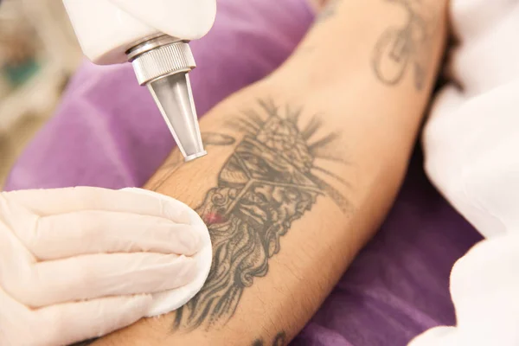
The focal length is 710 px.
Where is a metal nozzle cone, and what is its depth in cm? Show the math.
Location: (179, 112)
Edge pixels: (166, 76), (195, 157)
Span in the image = sqrt((195 - 166)^2 + (157 - 76)^2) = 86 px
Physical span ≈ 3.8 cm
Depth = focal length * physical span / span in the image = 710 * 3.8 / 86 = 31.4 cm
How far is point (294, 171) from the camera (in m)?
0.376
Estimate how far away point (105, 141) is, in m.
0.439
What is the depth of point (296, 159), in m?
0.381
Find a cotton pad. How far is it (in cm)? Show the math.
Location: (200, 257)
Edge pixels: (179, 307), (186, 205)
Span in the image = sqrt((186 - 179)^2 + (307 - 205)^2) = 102 px
Physical span ≈ 4.6 cm
Depth = focal length * physical span / span in the image = 710 * 4.6 / 102 = 32.0 cm
